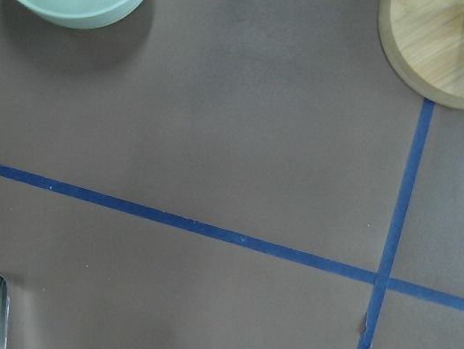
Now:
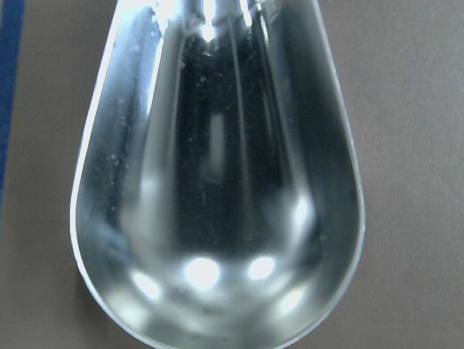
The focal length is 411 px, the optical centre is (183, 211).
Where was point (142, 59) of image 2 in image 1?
out of view
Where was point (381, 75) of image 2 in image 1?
[67, 331]
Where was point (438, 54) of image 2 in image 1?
[98, 325]
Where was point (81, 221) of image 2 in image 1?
out of view
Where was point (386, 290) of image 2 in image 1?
out of view
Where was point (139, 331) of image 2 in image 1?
out of view
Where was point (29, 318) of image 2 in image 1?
out of view
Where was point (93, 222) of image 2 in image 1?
out of view
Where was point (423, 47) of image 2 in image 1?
[91, 320]
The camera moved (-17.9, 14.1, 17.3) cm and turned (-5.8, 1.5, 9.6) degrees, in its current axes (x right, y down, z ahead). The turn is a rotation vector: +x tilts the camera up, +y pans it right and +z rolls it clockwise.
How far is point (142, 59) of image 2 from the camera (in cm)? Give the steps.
In image 1: out of view, so can't triangulate
Depth by eye: about 16.1 cm
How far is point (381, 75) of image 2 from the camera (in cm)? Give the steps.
In image 1: (67, 331)
Lens distortion: small
Corrected for the turn = (67, 331) rotated by (5.8, -1.5, -9.6) degrees = (76, 306)
Disparity in x = 76 - 381 = -305 px
Pixels from centre = 76 - 183 = -107 px
Depth = (focal length * move right - pixels from centre * move ahead) / disparity = (411 * (-17.9) - (-107) * 17.3) / (-305) = (-7356.9 - (-1851.1)) / (-305) = -5505.8 / (-305) = 18.1 cm
